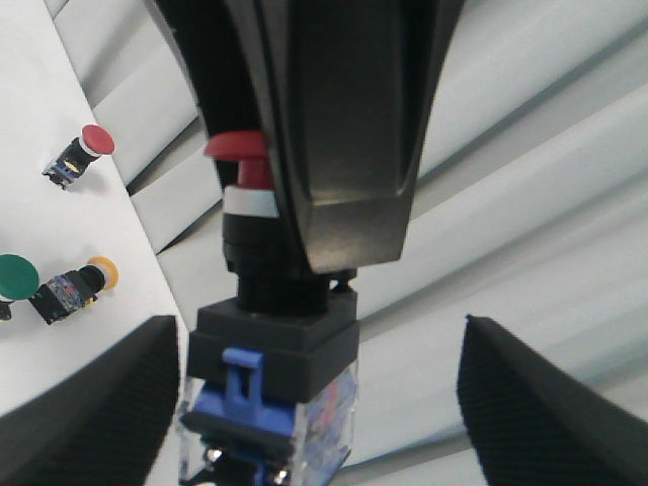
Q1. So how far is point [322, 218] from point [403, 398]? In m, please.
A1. roughly 0.432 m

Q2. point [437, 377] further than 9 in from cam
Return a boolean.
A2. true

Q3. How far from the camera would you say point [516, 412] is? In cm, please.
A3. roughly 8.9 cm

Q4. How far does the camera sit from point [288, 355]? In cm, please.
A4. roughly 10.5 cm

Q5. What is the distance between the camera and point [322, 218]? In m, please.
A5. roughly 0.098 m

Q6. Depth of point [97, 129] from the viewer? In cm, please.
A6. roughly 56.5 cm

